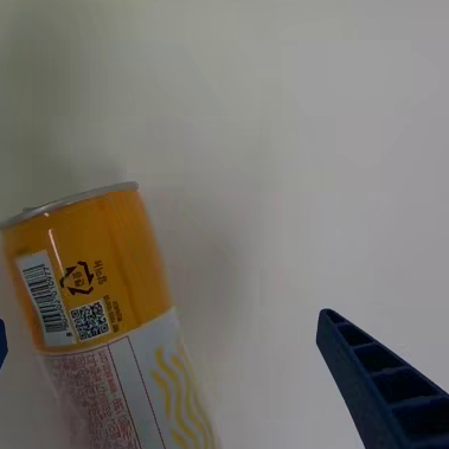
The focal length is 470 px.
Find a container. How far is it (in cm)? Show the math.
Pixel: (117, 358)
Edge pixels: (63, 411), (192, 371)
Size in pixels = √((192 − 63)² + (411 − 371)²) = 135 px
True size ≈ 4.4 cm
Distance = focal length × true size / size in pixels = 470 × 4.4 / 135 = 15.3 cm
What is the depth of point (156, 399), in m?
0.144
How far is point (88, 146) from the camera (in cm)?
20.3
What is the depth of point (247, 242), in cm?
22.6
